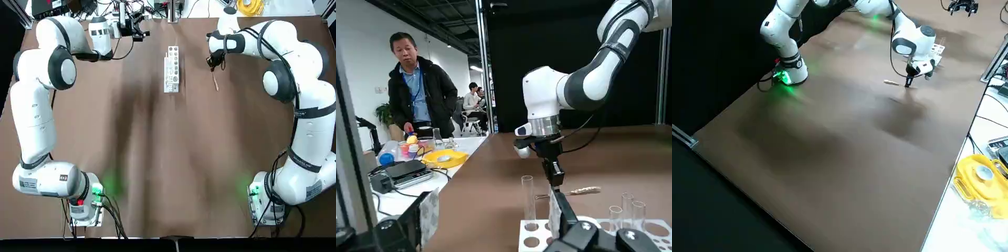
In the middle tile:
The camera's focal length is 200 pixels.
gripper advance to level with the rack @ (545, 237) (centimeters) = 12.9
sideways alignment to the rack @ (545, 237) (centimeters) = 6.6 right
